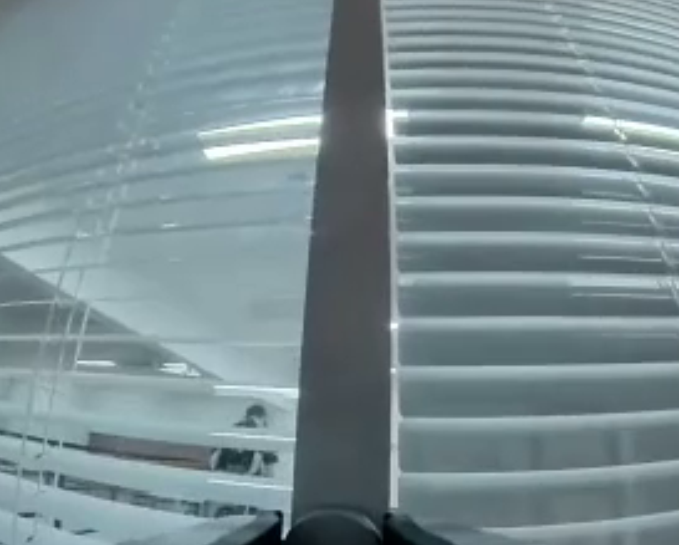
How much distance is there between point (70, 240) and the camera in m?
0.210

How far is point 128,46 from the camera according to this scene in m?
0.301

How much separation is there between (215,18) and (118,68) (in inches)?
3.69

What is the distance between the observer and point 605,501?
0.106 metres

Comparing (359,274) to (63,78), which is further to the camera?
(63,78)

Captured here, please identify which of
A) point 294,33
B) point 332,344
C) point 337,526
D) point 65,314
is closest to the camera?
point 337,526

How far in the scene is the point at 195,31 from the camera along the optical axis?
0.289 meters

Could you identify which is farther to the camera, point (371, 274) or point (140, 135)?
point (140, 135)

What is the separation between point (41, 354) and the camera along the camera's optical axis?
179 millimetres

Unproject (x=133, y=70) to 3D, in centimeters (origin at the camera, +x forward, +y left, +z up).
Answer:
(27.7, 16.9, 17.3)

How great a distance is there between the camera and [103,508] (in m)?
0.138

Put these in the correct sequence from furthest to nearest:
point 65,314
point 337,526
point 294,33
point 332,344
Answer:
point 294,33, point 65,314, point 332,344, point 337,526

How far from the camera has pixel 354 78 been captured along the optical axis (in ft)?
0.640

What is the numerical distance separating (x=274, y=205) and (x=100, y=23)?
369mm

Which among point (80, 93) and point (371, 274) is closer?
point (371, 274)

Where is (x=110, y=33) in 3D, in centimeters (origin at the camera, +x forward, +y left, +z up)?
(32.5, 22.9, 25.3)

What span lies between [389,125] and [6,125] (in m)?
0.371

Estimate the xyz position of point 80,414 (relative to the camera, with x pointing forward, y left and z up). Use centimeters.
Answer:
(16.1, 13.5, -7.0)

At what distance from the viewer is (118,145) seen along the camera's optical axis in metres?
0.235

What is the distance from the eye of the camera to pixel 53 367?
0.175 m

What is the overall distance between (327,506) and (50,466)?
155mm

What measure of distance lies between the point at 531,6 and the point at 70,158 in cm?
35.6

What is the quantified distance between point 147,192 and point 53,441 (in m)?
0.152
